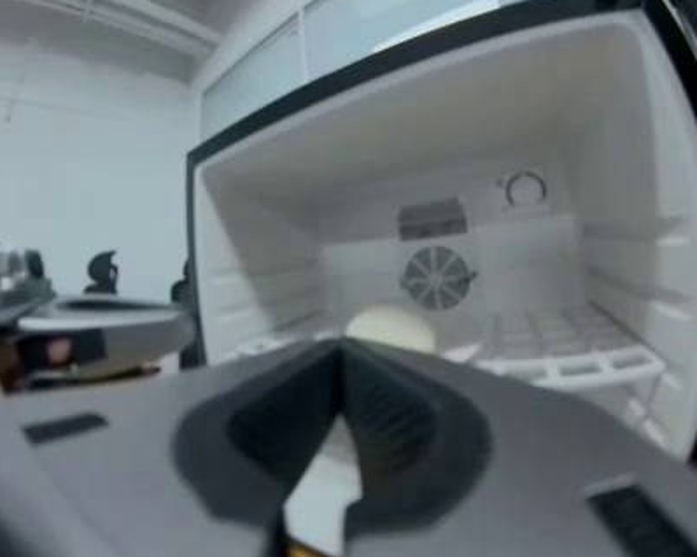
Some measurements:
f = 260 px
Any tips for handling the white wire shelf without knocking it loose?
Move slowly, don't press or snag it.
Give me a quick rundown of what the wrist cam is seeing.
The camera looks past the dark gripper into an open, mostly empty white fridge-like compartment with a wire rack. There's a pale rounded object just beyond the gripper, and a white-walled room with blurry equipment off to the left. The image is fairly blurry.
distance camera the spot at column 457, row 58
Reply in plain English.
The spot at column 457, row 58 sits about 10.3 centimetres away.
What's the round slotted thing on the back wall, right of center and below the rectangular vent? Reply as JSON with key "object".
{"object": "round fan grille"}
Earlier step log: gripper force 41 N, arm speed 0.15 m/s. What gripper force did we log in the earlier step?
The logged gripper force was 41 N.
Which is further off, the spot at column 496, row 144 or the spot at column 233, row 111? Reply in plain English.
The spot at column 233, row 111 is further.
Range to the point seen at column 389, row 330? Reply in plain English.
Maybe 20.6 centimetres.
